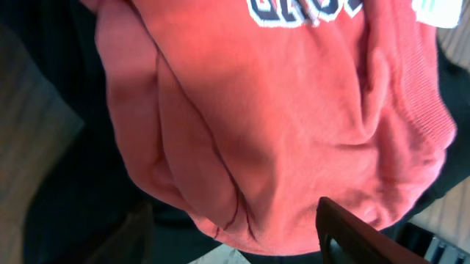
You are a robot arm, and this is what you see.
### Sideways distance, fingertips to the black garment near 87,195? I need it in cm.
7.7 centimetres to the left

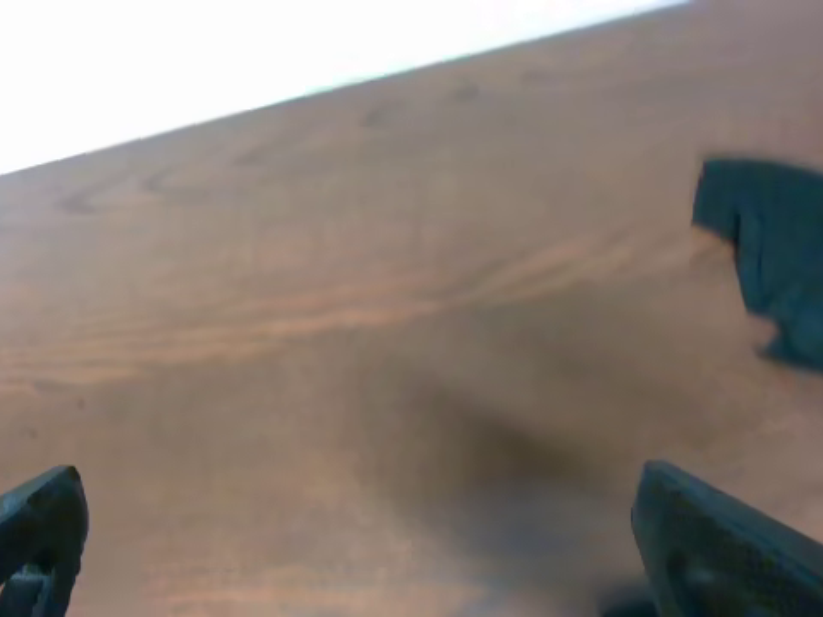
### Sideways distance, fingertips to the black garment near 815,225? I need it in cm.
28.7 centimetres to the right

